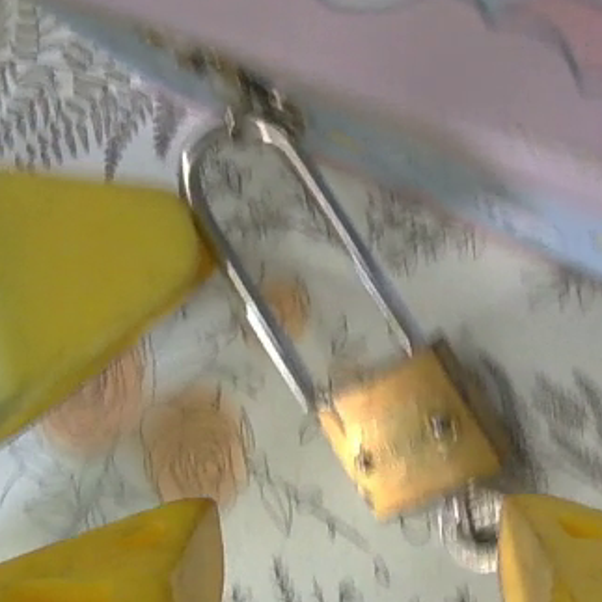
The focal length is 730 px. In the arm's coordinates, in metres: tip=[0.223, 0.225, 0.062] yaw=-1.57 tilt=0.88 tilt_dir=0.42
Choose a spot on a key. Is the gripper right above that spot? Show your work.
Key: pixel (466, 522)
Where the gripper would land: (482, 523)
Offset right in the picture: about -0.003 m
Offset up in the picture: about 0.000 m
Picture right, in the arm's axes = (cos(yaw), sin(yaw)) = (cos(-1.57), sin(-1.57)) = (0.001, -1.000)
Picture up, in the arm's axes = (-sin(yaw), cos(yaw)) = (1.000, 0.001)
Move = offset right * picture right + offset up * picture up = -0.003 * (0.001, -1.000) + 0.000 * (1.000, 0.001) = (0.000, 0.003) m
Target = tip + move = (0.223, 0.225) + (0.000, 0.003) = (0.223, 0.228) m
Distance to move = sqrt(0.000^2 + 0.003^2) = 0.003 m
Lined up (within 0.02 m)? 0.003 < 0.02, so yes
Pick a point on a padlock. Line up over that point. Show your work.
Padlock: pixel (403, 433)
Where the gripper would land: (482, 523)
Offset right in the picture: about -0.009 m
Offset up in the picture: about 0.016 m
Picture right, in the arm's axes = (cos(yaw), sin(yaw)) = (cos(-1.57), sin(-1.57)) = (0.001, -1.000)
Picture up, in the arm's axes = (-sin(yaw), cos(yaw)) = (1.000, 0.001)
Move = offset right * picture right + offset up * picture up = -0.009 * (0.001, -1.000) + 0.016 * (1.000, 0.001) = (0.016, 0.009) m
Target = tip + move = (0.223, 0.225) + (0.016, 0.009) = (0.239, 0.234) m
Distance to move = sqrt(0.016^2 + 0.009^2) = 0.018 m
Already lined up (within 0.02 m)? 0.018 < 0.02, so yes
